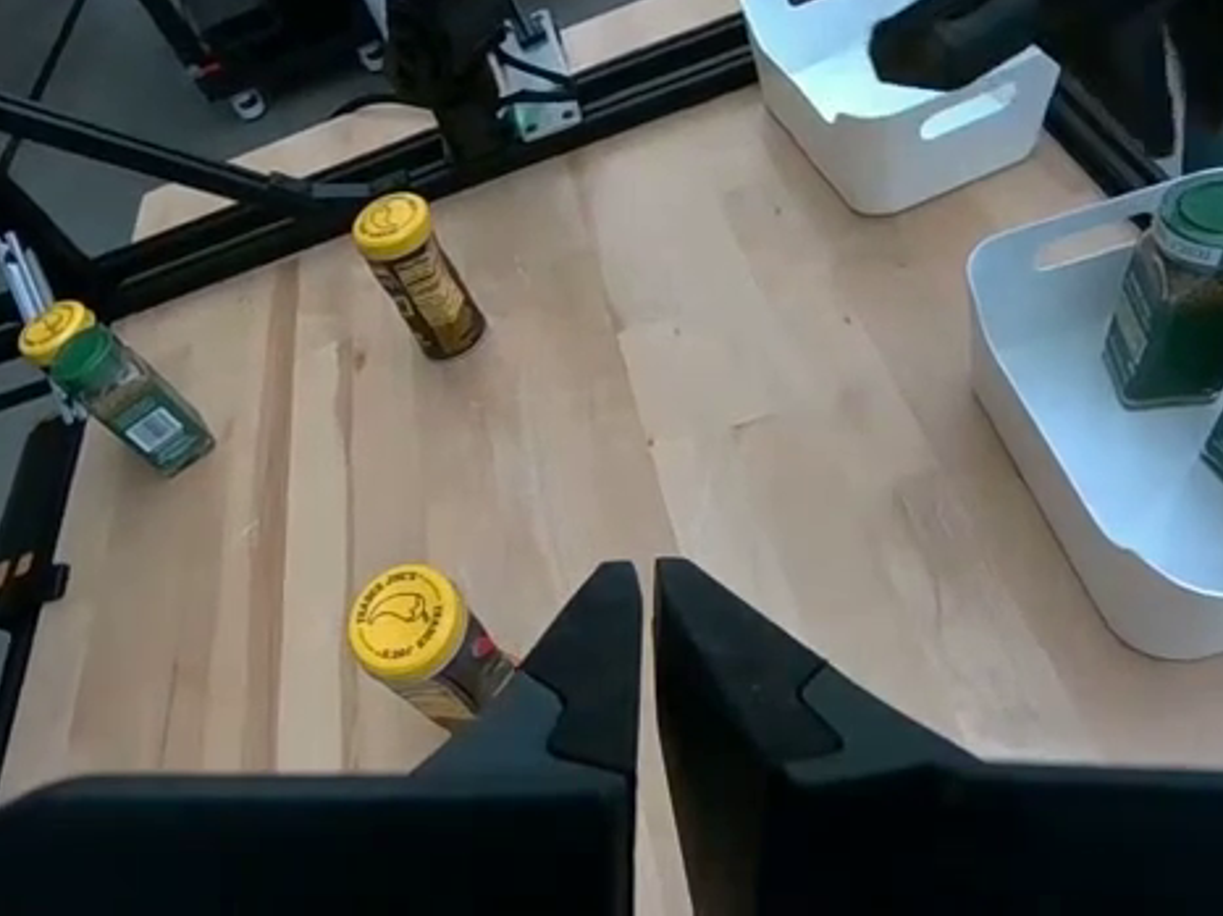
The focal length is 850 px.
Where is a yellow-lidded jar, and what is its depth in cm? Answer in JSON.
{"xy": [426, 649], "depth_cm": 33.8}
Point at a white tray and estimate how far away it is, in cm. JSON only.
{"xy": [1153, 526], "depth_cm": 37.9}
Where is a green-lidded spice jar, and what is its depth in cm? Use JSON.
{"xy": [1200, 282], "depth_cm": 34.6}
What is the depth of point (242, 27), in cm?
263.2
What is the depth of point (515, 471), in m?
0.511
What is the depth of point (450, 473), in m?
0.525
